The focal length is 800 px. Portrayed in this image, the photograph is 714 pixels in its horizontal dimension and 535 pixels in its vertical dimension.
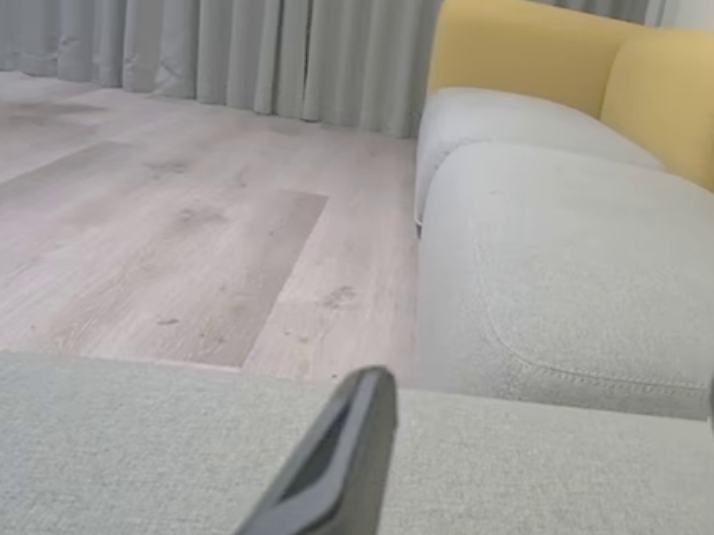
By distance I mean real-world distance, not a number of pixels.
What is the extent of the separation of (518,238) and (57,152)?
6.369 feet

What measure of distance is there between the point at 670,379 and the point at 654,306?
0.10 metres

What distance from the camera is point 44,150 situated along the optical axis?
251.1cm

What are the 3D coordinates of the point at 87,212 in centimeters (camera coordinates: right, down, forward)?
(-59.7, -12.0, 200.9)

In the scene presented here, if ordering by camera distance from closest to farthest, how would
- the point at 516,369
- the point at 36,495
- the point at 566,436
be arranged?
the point at 36,495, the point at 566,436, the point at 516,369

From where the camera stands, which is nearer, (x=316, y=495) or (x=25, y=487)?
(x=316, y=495)

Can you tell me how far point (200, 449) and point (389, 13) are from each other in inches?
137.24

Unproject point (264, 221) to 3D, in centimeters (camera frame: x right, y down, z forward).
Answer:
(-22.2, -11.2, 212.8)

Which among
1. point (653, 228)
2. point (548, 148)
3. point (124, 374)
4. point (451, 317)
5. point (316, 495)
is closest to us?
point (316, 495)

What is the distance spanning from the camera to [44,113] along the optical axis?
306.7 cm

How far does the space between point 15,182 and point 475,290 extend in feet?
5.51

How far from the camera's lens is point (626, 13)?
140.38 inches

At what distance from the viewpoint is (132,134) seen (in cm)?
292.3

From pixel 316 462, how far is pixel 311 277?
1669mm

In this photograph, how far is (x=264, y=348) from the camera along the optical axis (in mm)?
1387

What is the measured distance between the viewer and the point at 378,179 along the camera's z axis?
2.80 meters

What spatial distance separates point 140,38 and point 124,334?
104.42 inches

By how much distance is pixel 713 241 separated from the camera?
3.162ft

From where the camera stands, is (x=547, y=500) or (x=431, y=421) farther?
(x=431, y=421)

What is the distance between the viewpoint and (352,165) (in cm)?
294.6

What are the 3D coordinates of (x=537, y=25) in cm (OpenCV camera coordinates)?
(62.1, -84.3, 275.4)

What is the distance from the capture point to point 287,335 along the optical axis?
1.45 m

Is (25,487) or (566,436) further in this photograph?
(566,436)
